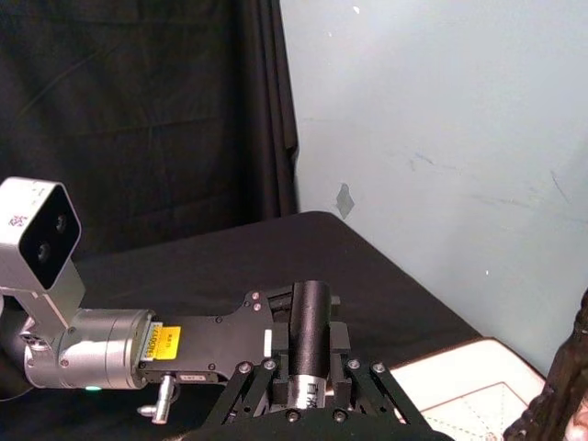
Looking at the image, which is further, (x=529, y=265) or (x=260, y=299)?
(x=529, y=265)

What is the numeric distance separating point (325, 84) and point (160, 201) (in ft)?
1.469

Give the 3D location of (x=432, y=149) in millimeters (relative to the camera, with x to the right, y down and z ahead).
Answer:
(180, -92, 463)

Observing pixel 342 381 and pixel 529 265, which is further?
pixel 529 265

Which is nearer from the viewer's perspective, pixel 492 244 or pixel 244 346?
pixel 244 346

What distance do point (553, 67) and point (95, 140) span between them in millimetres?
747

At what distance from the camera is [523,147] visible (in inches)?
13.70

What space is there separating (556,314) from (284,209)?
67.3 centimetres

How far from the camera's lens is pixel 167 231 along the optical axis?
0.858m

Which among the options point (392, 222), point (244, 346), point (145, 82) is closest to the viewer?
point (244, 346)

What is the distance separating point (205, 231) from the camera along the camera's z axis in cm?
91.1

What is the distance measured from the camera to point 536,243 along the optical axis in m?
0.357

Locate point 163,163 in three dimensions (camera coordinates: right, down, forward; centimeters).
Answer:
(-28.4, -12.6, 80.5)

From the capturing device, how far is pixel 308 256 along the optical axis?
24.46 inches

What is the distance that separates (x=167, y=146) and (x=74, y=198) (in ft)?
0.712

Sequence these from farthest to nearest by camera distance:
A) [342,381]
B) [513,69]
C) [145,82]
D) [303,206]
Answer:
1. [303,206]
2. [145,82]
3. [513,69]
4. [342,381]

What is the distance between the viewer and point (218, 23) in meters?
0.771

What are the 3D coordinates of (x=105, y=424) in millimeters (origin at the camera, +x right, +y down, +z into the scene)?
(-185, 202, 356)

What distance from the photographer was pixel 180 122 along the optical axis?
795 mm

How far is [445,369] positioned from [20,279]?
1.278 ft

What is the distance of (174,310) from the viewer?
51.2cm

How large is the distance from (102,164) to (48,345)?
1.936ft

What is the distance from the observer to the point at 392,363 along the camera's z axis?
40.2 cm
